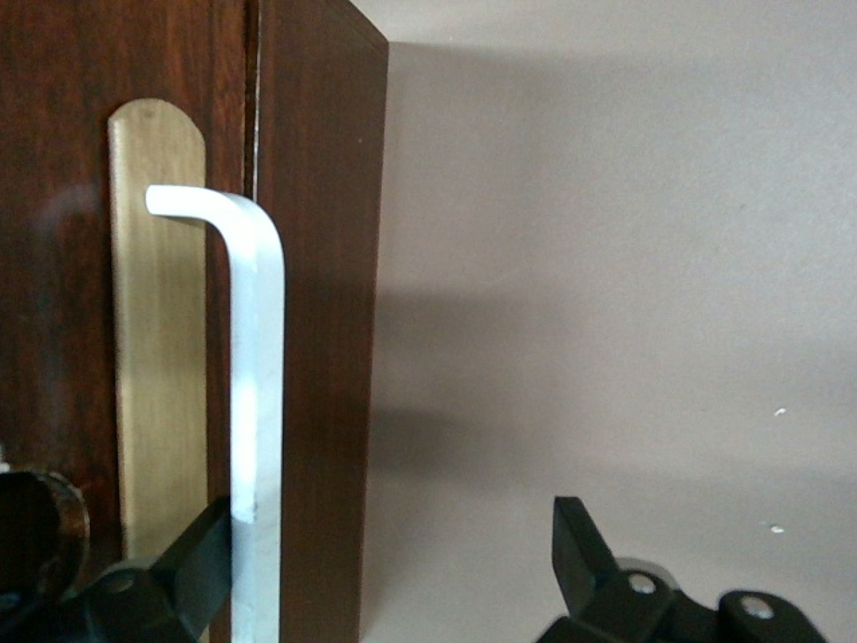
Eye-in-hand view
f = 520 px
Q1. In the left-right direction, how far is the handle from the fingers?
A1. left 0.031 meters

